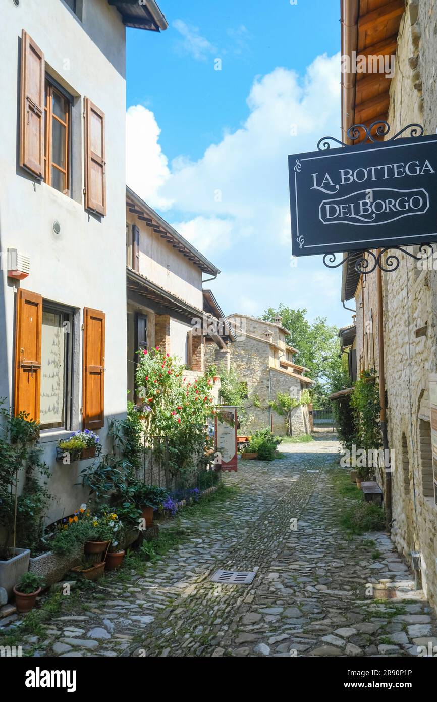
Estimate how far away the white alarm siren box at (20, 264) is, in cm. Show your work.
Edges: (16, 249), (16, 280)
Actual span: about 32.2 cm
Apparent span = 280 - 249 = 31 px
Focal length: about 510 px
Distance from the camera = focal length * actual span / apparent span = 510 * 32.2 / 31 = 529.7 cm
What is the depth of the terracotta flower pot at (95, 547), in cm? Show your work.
Edges: (84, 547), (107, 547)
Actual span: about 26.6 cm
Apparent span = 107 - 84 = 23 px
Distance from the camera = focal length * actual span / apparent span = 510 * 26.6 / 23 = 589.8 cm
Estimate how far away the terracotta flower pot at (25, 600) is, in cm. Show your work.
Edges: (13, 590), (41, 590)
Actual span: about 24.9 cm
Apparent span = 41 - 13 = 28 px
Distance from the camera = focal length * actual span / apparent span = 510 * 24.9 / 28 = 453.5 cm
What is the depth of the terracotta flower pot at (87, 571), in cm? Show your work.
Edges: (71, 571), (105, 565)
Actual span: about 37.0 cm
Apparent span = sqrt((105 - 71)^2 + (571 - 565)^2) = 35 px
Distance from the camera = focal length * actual span / apparent span = 510 * 37.0 / 35 = 539.1 cm
